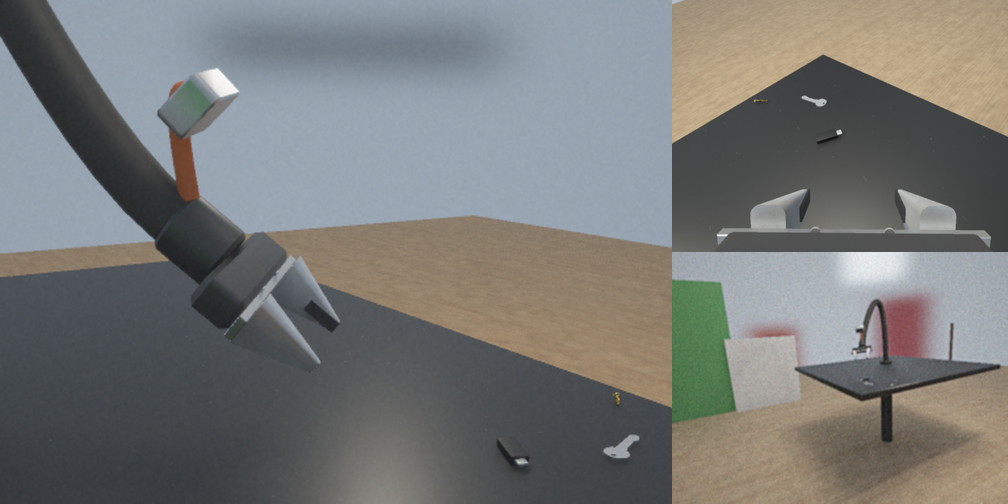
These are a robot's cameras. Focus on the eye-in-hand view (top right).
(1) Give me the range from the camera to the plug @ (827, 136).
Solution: about 0.318 metres
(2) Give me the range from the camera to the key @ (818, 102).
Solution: about 0.378 metres
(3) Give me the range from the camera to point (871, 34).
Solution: about 1.840 metres
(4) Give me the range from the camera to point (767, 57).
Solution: about 1.848 metres
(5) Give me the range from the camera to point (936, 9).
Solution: about 1.995 metres
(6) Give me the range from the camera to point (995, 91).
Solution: about 1.177 metres
